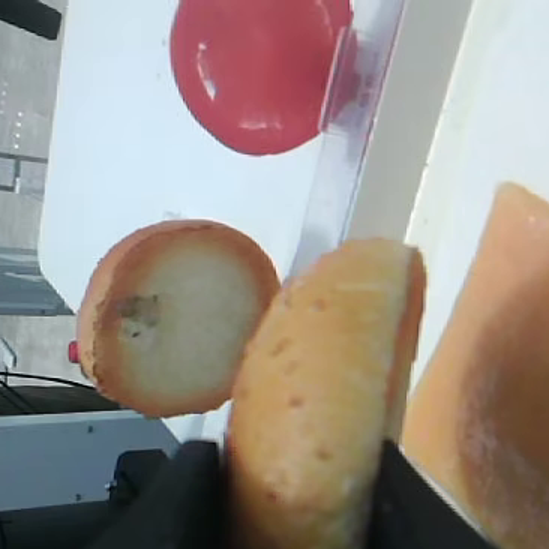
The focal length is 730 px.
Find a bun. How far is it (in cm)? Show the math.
Location: (180, 293)
Opposite edges: (129, 406), (212, 222)
Span in the image = √((212 - 129)² + (406 - 222)²) = 202 px
Actual span ≈ 8.8 cm
Depth = focal length · actual span / span in the image = 730 · 8.8 / 202 = 31.8 cm
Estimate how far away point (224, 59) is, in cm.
27.9
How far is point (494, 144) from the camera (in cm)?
26.0
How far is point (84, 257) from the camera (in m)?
0.589
